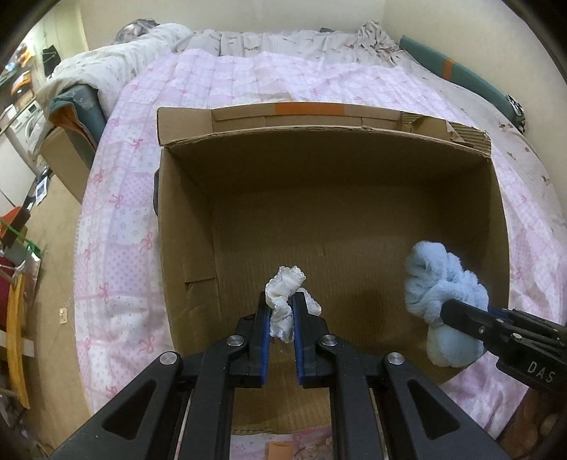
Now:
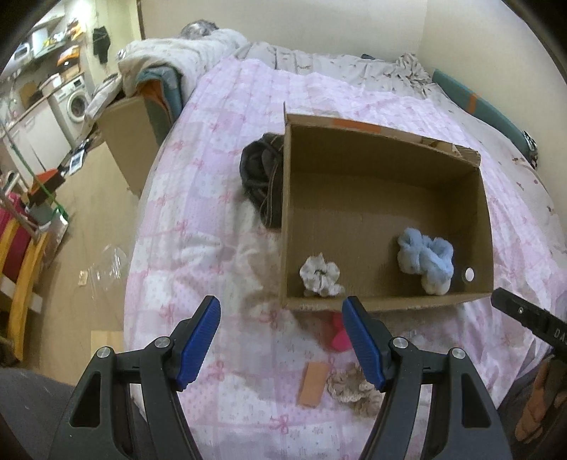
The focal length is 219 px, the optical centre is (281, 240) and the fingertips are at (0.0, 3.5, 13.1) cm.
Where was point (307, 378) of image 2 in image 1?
[270, 456]
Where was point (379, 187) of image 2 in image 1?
[345, 197]
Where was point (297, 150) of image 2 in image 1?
[201, 171]
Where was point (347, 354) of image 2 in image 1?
[316, 431]
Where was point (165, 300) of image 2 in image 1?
[107, 381]
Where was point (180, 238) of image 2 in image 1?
[105, 306]
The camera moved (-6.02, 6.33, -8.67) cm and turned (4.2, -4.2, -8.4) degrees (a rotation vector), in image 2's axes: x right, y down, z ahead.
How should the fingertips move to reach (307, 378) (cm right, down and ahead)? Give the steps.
In image 1: (270, 456)
Lens distortion: too large to triangulate
Depth by eye ≈ 20.3 cm
Right of the camera ≈ 2.8 cm
Down from the camera ≈ 15.0 cm
Offset = (right, down, depth) - fingertips = (2.8, 15.0, 20.3) - (0.0, 3.5, 13.1) = (2.8, 11.5, 7.2) cm
Between the fingers? no
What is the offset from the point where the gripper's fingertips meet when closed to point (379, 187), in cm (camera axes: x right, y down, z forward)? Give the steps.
In image 1: (345, 197)
Lens distortion: too large to triangulate
Depth by eye ≈ 29.8 cm
Right of the camera ≈ 14.7 cm
Down from the camera ≈ -8.1 cm
Offset = (right, down, depth) - fingertips = (14.7, -8.1, 29.8) - (0.0, 3.5, 13.1) = (14.7, -11.6, 16.7) cm
Between the fingers? no
